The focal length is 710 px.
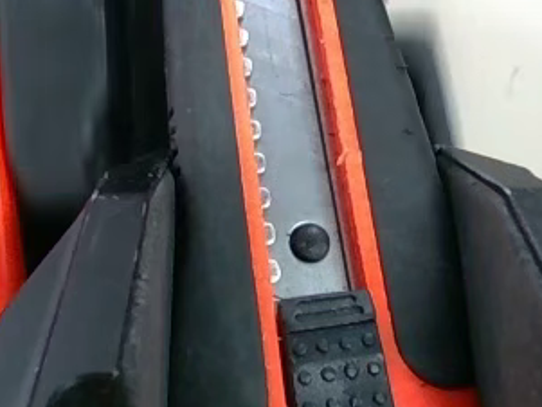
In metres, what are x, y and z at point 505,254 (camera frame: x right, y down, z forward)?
(0.023, 0.005, 0.072)

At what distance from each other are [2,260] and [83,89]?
0.03 metres

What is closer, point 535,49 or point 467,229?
point 467,229

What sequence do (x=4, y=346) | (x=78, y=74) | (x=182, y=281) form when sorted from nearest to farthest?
(x=4, y=346) < (x=182, y=281) < (x=78, y=74)

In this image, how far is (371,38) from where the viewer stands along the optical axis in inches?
3.74

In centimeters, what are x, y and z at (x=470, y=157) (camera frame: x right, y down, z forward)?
(2.5, -0.6, 8.9)

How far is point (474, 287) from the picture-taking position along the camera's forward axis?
3.19 inches

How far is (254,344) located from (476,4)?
0.10 m

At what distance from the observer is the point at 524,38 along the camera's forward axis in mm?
144

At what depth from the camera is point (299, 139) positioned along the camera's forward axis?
95 millimetres

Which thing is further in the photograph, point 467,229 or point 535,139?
point 535,139

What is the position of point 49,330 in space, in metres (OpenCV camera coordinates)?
(-0.019, 0.011, 0.061)

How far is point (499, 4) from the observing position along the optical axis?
5.75 inches

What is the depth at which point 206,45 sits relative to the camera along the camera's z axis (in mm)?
93

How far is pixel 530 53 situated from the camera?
0.14 metres

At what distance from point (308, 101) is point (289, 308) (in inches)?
1.16

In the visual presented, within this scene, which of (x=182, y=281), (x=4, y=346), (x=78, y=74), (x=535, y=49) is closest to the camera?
(x=4, y=346)

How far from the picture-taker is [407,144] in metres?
0.09

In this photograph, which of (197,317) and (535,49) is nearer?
(197,317)

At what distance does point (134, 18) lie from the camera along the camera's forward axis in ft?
0.43

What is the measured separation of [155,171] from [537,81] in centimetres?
9.0
